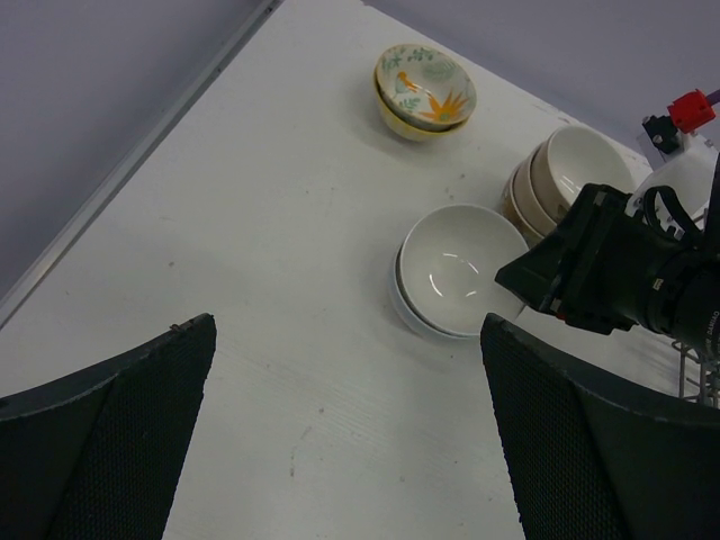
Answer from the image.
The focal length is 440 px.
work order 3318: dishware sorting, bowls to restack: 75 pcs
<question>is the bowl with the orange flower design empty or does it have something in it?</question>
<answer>it's empty, you can see the painted design inside it.</answer>
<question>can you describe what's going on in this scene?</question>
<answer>it's a view down onto a white tabletop with several bowls on it, some of them stacked. dark gripper fingers stick up from the bottom edge, and another black robot gripper reaches in from the right near the plain bowls. the surface has a few small marks on it and the floor around it looks grey.</answer>
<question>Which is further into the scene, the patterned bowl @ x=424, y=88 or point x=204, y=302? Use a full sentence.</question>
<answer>Seen from the camera, of the patterned bowl @ x=424, y=88 and point x=204, y=302 the further one is the patterned bowl @ x=424, y=88.</answer>
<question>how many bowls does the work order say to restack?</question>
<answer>75 pcs</answer>
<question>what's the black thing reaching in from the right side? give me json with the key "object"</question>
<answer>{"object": "robot gripper"}</answer>
